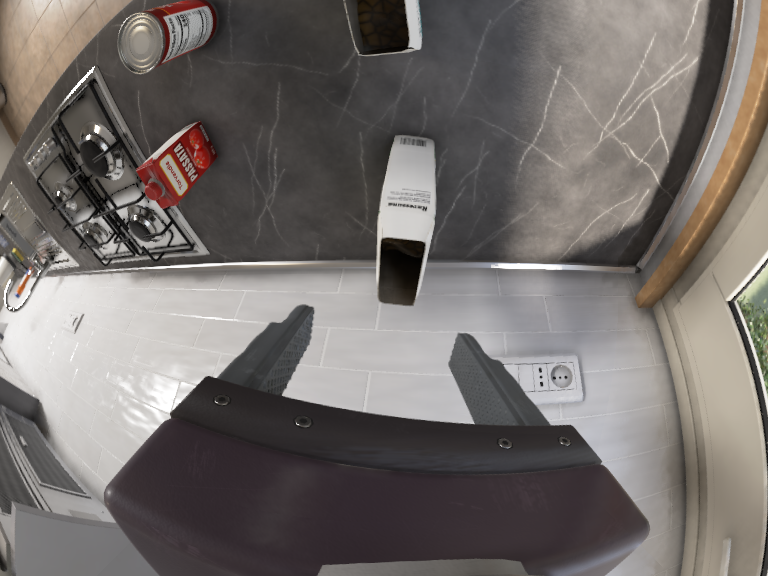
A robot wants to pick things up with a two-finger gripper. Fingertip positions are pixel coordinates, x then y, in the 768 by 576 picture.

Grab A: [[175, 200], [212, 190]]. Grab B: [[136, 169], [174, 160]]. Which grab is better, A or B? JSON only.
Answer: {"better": "B", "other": "finger_hits_object"}

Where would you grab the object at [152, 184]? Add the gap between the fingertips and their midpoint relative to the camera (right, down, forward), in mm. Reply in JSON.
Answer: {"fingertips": [[146, 156], [181, 202]], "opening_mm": 90, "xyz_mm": [-307, -151, 318]}

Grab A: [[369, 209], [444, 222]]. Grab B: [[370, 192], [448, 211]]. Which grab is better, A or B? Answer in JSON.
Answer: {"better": "A", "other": "slips"}

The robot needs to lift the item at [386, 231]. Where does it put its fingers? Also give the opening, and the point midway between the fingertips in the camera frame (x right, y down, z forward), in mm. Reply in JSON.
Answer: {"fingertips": [[360, 211], [455, 217]], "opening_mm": 89, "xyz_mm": [22, -69, 271]}

